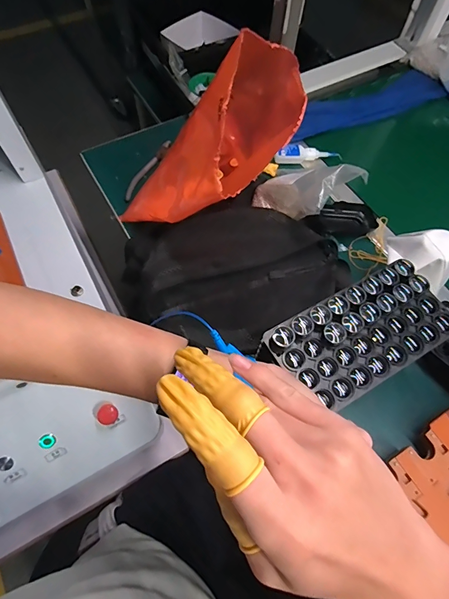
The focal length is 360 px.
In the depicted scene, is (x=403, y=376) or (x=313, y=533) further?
(x=403, y=376)

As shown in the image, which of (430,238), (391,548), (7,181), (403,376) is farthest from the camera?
(7,181)

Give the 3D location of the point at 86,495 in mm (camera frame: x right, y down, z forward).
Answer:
(-236, 335, 615)

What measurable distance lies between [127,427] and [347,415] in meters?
0.323

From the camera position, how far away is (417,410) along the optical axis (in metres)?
0.488

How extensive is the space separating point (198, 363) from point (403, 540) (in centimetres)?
13.1

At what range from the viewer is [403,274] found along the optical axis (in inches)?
15.67

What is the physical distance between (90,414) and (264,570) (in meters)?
0.419

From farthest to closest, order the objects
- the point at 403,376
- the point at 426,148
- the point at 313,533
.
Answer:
the point at 426,148 > the point at 403,376 > the point at 313,533

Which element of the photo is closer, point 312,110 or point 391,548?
point 391,548

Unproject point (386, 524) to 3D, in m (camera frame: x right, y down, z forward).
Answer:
(0.077, 0.107, 0.171)

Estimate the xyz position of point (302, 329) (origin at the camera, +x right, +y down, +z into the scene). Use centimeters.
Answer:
(8.0, 3.0, 36.8)

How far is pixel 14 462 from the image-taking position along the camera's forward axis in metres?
0.503

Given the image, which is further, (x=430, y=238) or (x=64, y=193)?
(x=64, y=193)

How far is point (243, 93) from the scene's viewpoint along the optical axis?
0.537m

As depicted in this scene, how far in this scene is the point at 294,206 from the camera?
57.7 cm

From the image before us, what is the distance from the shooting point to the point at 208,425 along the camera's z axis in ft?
0.464

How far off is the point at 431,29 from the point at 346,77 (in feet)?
0.770

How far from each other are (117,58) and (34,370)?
2.253 m

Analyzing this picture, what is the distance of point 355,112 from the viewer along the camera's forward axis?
74.9cm

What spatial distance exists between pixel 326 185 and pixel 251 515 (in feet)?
1.460

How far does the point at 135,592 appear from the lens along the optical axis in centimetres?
37.8

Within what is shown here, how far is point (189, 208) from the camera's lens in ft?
1.534
